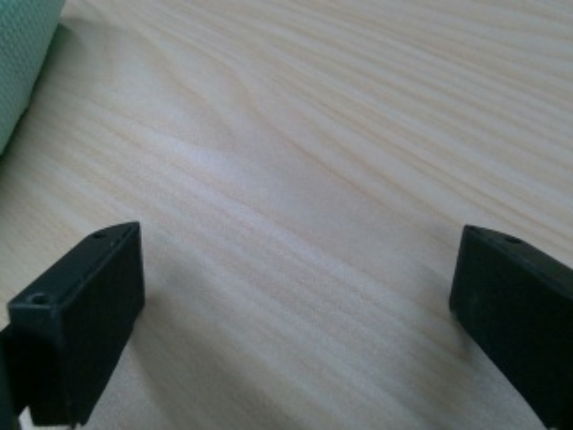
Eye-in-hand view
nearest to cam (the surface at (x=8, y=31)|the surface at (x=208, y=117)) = the surface at (x=8, y=31)
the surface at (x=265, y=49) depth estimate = 15cm
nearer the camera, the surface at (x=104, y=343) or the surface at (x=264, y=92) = the surface at (x=104, y=343)
